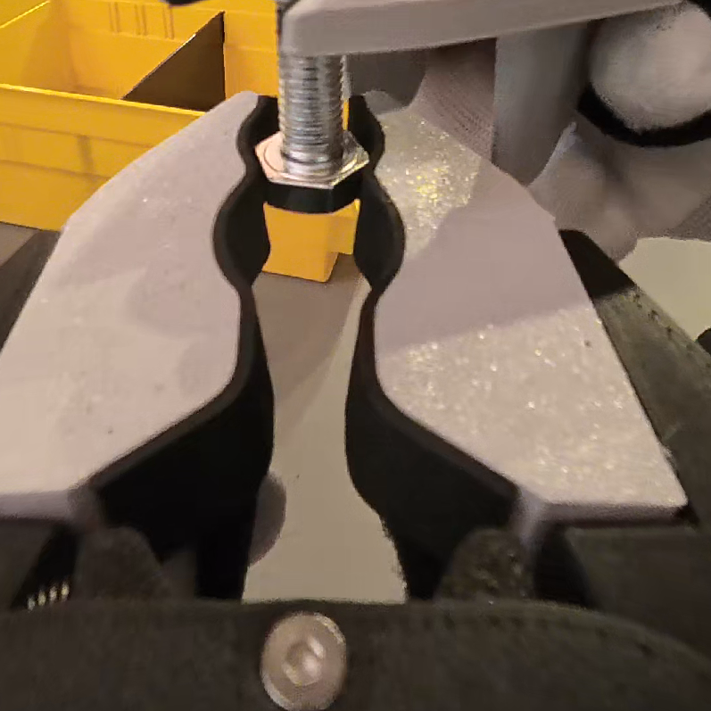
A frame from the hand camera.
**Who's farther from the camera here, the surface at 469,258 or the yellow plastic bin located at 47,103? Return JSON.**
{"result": "yellow plastic bin located at 47,103"}

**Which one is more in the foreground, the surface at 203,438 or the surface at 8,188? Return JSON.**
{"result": "surface at 203,438"}

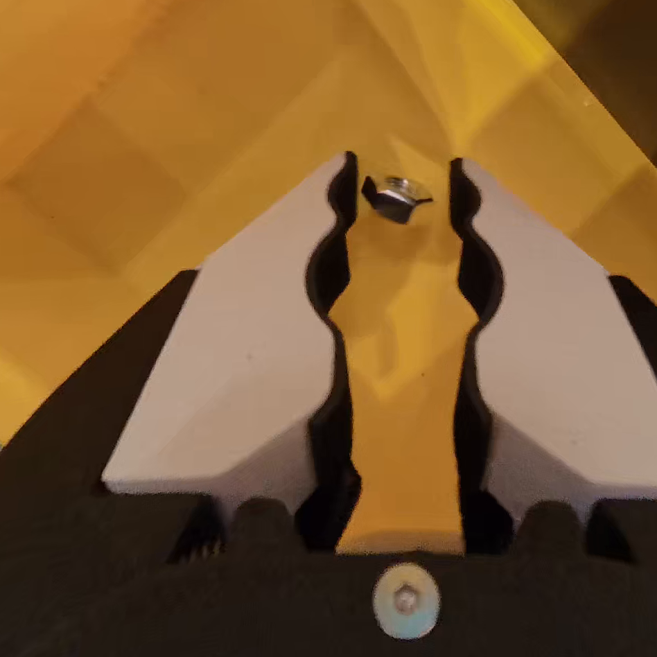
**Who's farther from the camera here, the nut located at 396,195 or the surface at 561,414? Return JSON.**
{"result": "nut located at 396,195"}

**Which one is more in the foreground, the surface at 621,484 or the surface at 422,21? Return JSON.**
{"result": "surface at 621,484"}

